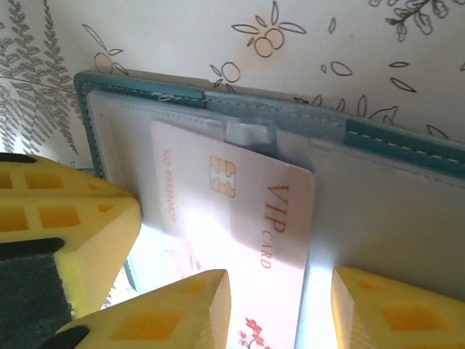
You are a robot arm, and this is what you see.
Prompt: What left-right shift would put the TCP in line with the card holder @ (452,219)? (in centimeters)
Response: Right: 3.6 centimeters

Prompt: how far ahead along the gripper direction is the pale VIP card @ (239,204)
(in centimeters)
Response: 1.5 centimeters

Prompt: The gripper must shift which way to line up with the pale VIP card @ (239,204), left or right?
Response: Left

